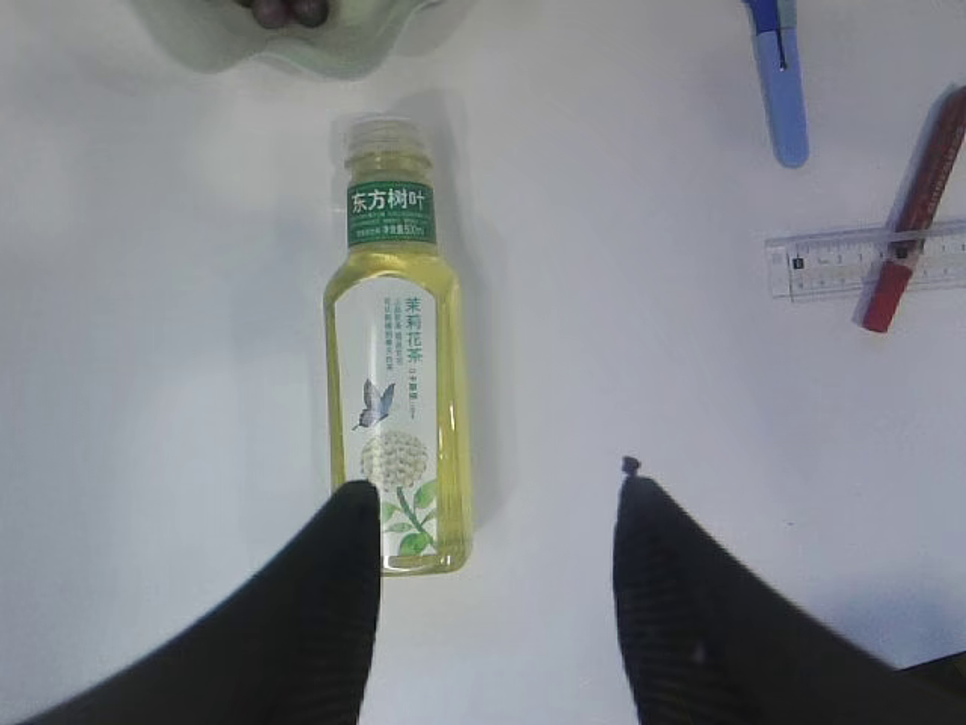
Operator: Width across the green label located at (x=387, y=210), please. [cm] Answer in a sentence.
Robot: The width across the green label located at (x=387, y=210) works out to 2.7 centimetres.
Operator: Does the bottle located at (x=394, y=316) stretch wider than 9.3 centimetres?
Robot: no
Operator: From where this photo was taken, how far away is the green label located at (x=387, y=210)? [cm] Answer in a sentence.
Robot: From where the picture was taken, the green label located at (x=387, y=210) is about 33.4 centimetres away.
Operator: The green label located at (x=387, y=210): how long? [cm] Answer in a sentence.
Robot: Tip to tip, the green label located at (x=387, y=210) measures about 3.9 centimetres.
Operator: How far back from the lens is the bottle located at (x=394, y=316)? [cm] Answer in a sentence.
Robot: Measured from the camera, the bottle located at (x=394, y=316) is 32.0 centimetres away.
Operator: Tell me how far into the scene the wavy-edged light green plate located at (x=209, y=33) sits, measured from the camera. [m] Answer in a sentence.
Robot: The estimated depth of the wavy-edged light green plate located at (x=209, y=33) from the camera is 0.353 metres.
